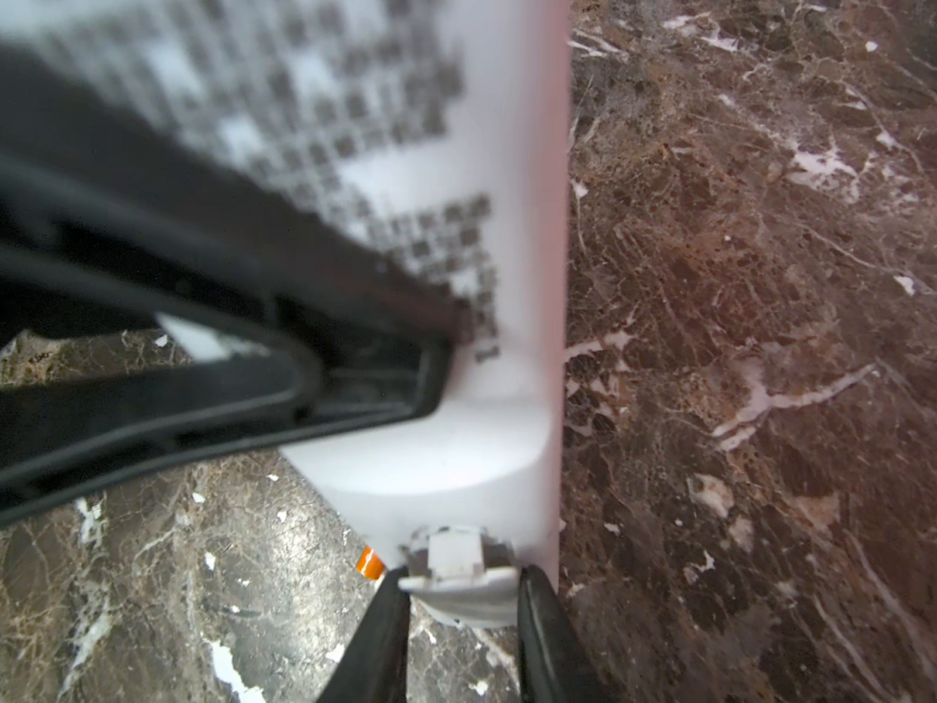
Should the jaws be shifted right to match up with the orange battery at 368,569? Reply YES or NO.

NO.

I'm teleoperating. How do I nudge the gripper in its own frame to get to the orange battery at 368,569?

Left by 3.4cm, down by 4.7cm, forward by 4.1cm.

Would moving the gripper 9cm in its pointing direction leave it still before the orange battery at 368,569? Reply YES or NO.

NO.

